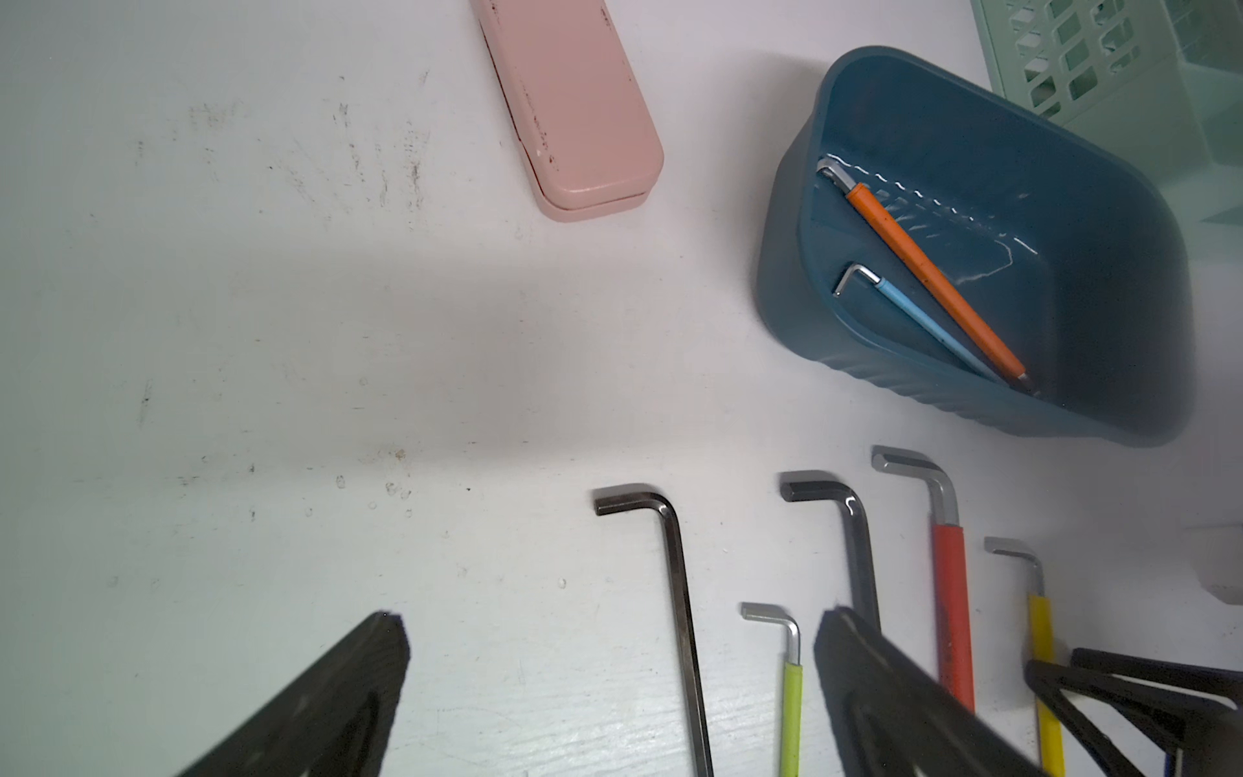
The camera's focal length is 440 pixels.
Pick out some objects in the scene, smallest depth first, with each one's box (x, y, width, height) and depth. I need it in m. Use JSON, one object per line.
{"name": "pink case", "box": [472, 0, 192, 221], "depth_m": 0.231}
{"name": "orange hex key", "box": [818, 158, 217, 235], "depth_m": 0.281}
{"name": "blue plastic bin", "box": [757, 47, 436, 398], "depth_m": 0.296}

